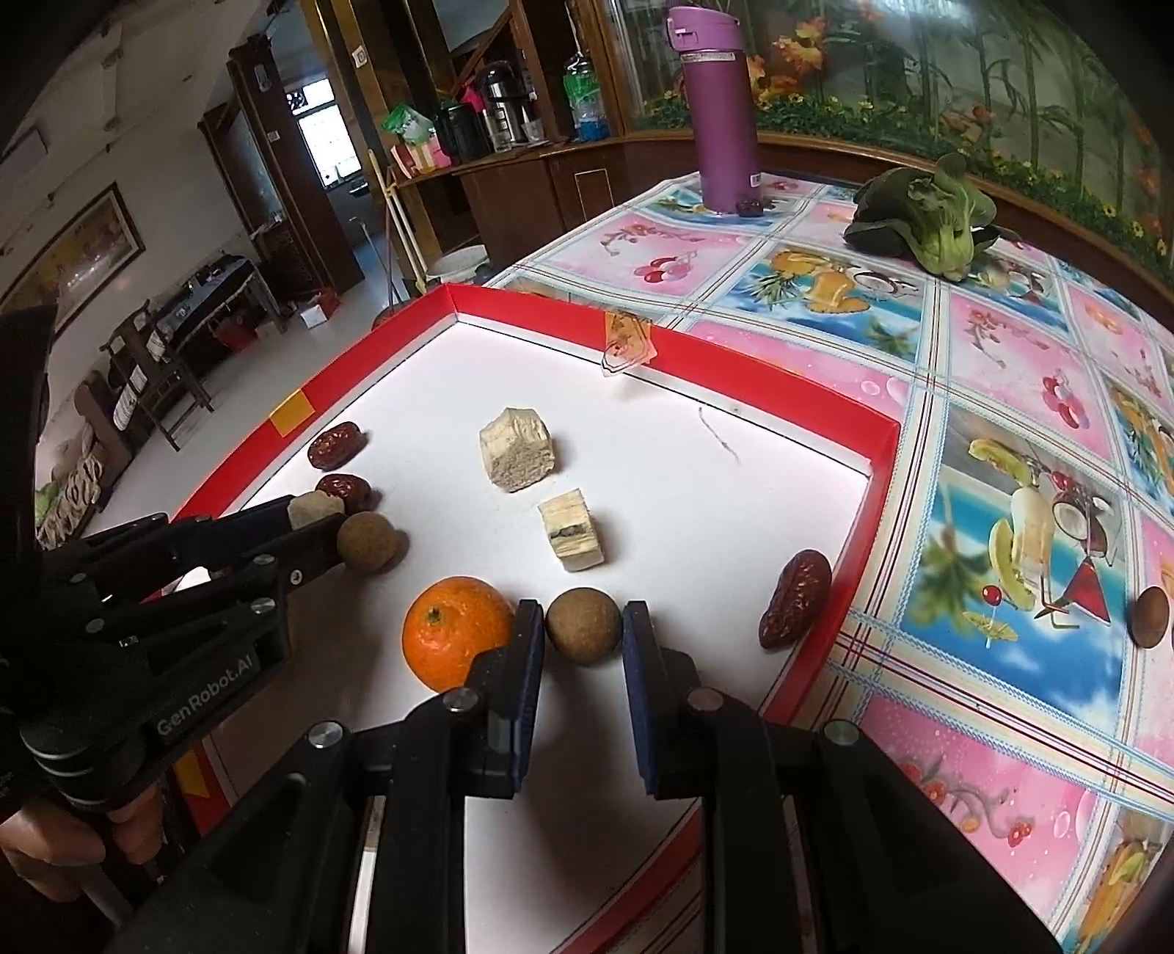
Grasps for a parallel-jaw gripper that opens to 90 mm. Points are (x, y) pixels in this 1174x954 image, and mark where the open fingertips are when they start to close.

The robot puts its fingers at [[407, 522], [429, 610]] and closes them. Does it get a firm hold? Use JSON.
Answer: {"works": false, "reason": "misses"}

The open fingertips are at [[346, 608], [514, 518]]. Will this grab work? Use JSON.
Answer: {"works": false, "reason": "misses"}

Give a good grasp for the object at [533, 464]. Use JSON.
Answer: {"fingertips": [[440, 508], [602, 426]]}

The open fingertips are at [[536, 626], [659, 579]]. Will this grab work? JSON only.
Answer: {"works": false, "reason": "misses"}

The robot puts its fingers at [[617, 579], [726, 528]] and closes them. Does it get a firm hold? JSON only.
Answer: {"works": false, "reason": "finger_hits_object"}

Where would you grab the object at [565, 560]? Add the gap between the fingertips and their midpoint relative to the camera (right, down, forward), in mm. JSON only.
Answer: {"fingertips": [[522, 567], [629, 531]], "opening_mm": 35, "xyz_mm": [-2, 17, 140]}

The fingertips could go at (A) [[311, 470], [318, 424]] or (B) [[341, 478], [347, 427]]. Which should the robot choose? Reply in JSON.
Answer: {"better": "B", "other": "finger_hits_object"}

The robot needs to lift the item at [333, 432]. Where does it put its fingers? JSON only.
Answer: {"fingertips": [[295, 474], [387, 434]]}

